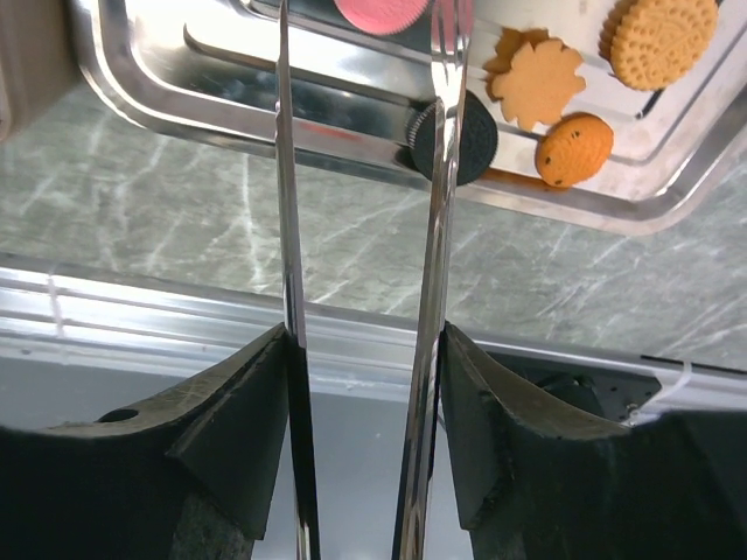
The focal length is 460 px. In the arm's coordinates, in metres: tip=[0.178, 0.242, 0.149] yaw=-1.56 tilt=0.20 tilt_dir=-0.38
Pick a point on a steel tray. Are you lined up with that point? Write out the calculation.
Steel tray: pixel (176, 111)
Spot straight below the gripper: (357, 161)
Offset right in the image ≈ -0.087 m
Offset up in the image ≈ 0.031 m
Image right, in the arm's axes = (cos(yaw), sin(yaw)) = (cos(-1.56), sin(-1.56)) = (0.011, -1.000)
Image up, in the arm's axes = (-sin(yaw), cos(yaw)) = (1.000, 0.011)
Move = offset right · image right + offset up · image up = -0.087 · (0.011, -1.000) + 0.031 · (1.000, 0.011) = (0.030, 0.087) m
Goal = tip + move = (0.178, 0.242) + (0.030, 0.087) = (0.208, 0.329) m
Distance to move = √(0.030² + 0.087²) = 0.092 m
Lined up (within 0.02 m)? 0.092 ≥ 0.02, so no
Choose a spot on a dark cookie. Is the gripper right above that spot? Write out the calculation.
Dark cookie: pixel (473, 140)
Spot straight below the gripper: (357, 161)
Offset right in the image ≈ 0.060 m
Offset up in the image ≈ 0.012 m
Image right, in the arm's axes = (cos(yaw), sin(yaw)) = (cos(-1.56), sin(-1.56)) = (0.011, -1.000)
Image up, in the arm's axes = (-sin(yaw), cos(yaw)) = (1.000, 0.011)
Move = offset right · image right + offset up · image up = 0.060 · (0.011, -1.000) + 0.012 · (1.000, 0.011) = (0.013, -0.060) m
Goal = tip + move = (0.178, 0.242) + (0.013, -0.060) = (0.191, 0.182) m
Distance to move = √(0.013² + (-0.060)²) = 0.061 m
Lined up (within 0.02 m)? 0.061 ≥ 0.02, so no
